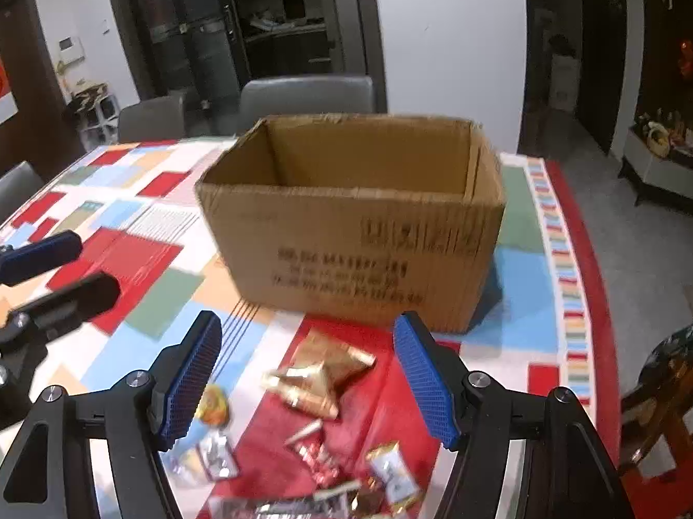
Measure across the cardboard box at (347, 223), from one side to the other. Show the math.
Physical span: about 20.0 cm
Edge pixels: (339, 317), (357, 115)
Span in pixels = sqrt((357 - 339)^2 + (317 - 115)^2) = 203 px
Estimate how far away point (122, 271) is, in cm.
42.1
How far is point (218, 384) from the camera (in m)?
0.269
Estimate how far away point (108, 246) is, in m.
0.480
